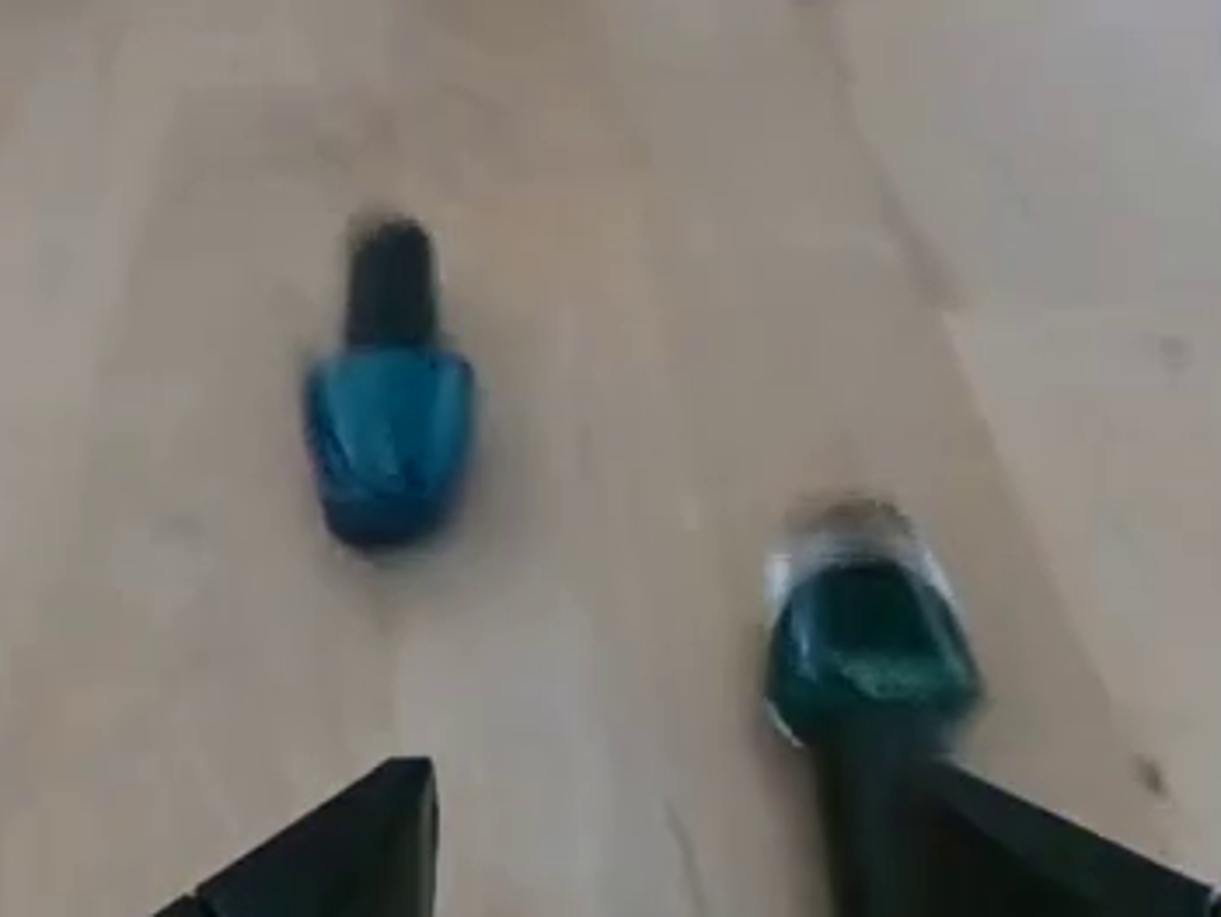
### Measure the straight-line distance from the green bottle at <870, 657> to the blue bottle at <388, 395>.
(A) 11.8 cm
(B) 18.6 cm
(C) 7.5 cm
C

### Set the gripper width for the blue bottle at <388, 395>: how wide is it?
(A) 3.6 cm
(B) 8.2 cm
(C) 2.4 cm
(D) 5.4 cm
C

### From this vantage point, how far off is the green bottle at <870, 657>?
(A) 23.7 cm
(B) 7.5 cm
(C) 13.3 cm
C

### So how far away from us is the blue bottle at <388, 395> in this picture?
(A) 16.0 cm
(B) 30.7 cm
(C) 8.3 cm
A

